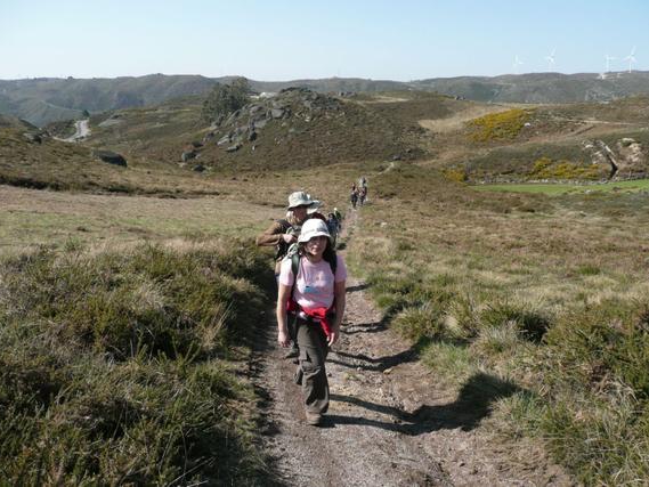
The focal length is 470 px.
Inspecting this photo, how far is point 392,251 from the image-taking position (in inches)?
649

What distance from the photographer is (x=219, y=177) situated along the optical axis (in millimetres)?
67007

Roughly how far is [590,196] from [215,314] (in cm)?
4360

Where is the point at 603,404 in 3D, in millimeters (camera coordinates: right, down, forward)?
(2559, 1472, 4248)

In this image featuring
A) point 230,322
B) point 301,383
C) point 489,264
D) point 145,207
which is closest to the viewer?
point 301,383

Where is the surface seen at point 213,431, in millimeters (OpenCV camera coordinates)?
(-987, 1679, 4169)

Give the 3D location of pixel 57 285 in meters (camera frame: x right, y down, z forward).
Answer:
(-3.48, 0.55, 6.11)

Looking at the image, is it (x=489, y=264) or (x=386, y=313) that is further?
(x=489, y=264)

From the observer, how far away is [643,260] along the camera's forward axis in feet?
53.5

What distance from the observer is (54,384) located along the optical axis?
3843 mm

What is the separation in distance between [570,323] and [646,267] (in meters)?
12.4

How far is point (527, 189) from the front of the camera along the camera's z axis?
50406 mm

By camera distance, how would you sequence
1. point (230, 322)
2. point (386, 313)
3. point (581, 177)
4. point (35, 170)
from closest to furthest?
point (230, 322), point (386, 313), point (35, 170), point (581, 177)

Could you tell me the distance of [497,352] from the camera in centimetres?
630

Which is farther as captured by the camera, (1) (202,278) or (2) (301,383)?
(1) (202,278)

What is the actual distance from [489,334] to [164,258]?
5895 mm

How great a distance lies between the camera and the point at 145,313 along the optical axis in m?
6.05

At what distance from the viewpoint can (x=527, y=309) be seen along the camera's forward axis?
7.39 m

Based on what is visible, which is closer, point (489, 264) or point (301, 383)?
point (301, 383)

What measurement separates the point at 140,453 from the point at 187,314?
352 centimetres

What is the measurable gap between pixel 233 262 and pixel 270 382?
5.21 meters

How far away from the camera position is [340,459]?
172 inches

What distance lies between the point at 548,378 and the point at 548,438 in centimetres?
98
